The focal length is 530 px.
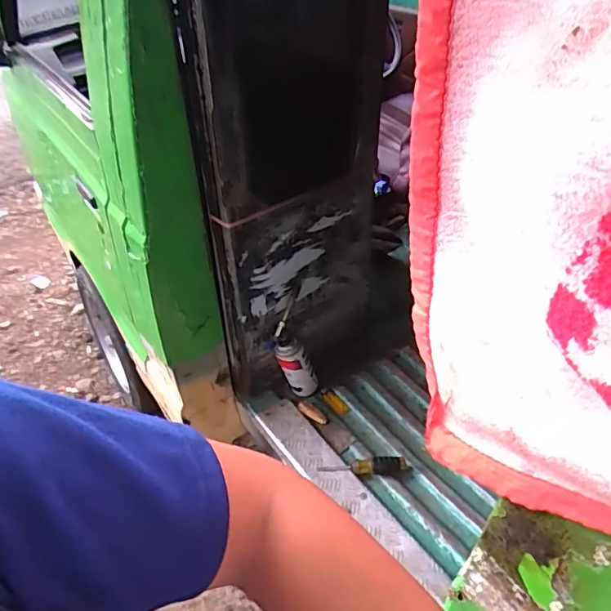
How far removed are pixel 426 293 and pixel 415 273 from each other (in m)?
0.020

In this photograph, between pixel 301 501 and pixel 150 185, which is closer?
pixel 301 501

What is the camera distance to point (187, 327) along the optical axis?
1052 millimetres

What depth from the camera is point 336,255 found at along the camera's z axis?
44.99 inches

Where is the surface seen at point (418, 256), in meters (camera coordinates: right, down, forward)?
(0.093, -0.041, 0.438)

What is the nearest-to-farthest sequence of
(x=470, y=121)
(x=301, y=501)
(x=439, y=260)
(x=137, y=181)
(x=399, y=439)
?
(x=301, y=501) < (x=470, y=121) < (x=439, y=260) < (x=137, y=181) < (x=399, y=439)

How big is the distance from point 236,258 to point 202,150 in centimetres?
19.7

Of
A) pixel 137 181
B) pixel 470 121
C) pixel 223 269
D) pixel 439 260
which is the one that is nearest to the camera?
pixel 470 121

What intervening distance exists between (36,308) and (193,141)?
4.940 ft

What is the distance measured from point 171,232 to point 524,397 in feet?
2.400

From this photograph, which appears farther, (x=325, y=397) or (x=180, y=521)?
(x=325, y=397)

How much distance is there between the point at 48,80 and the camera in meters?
1.166

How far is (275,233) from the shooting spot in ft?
3.229

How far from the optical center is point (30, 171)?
2.515m

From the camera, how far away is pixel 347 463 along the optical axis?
3.539 ft

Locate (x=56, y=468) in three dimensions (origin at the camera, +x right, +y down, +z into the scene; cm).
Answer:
(-11.0, 7.2, 23.4)

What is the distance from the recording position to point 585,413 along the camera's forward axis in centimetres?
32.0

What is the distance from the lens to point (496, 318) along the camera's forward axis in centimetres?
38.4

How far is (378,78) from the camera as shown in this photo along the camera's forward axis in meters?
0.976

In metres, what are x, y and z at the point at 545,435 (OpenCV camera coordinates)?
(0.151, 0.082, 0.334)

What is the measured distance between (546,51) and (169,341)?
897 mm

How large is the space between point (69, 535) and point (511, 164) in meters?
0.339

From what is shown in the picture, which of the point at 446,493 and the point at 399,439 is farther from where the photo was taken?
the point at 399,439
